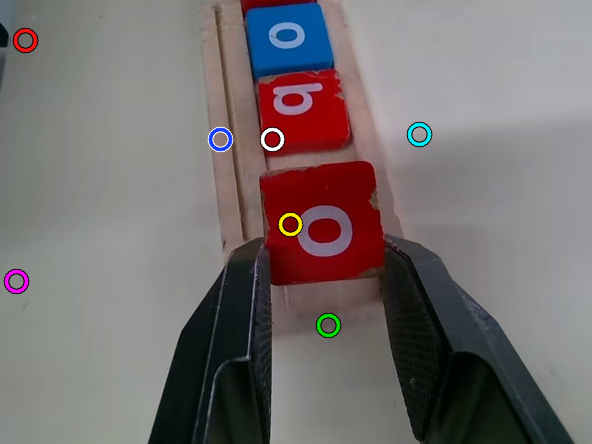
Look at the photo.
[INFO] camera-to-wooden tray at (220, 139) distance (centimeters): 13.5
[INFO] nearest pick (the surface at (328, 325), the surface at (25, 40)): surface at (328, 325)
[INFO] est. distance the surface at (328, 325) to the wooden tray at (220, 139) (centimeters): 7.6
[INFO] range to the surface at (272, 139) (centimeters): 12.7
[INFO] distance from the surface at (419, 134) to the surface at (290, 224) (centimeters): 7.3
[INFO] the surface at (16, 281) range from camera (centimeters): 12.5
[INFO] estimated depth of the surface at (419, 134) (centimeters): 13.8
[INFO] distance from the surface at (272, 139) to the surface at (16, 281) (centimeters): 10.2
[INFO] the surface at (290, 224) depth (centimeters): 9.5
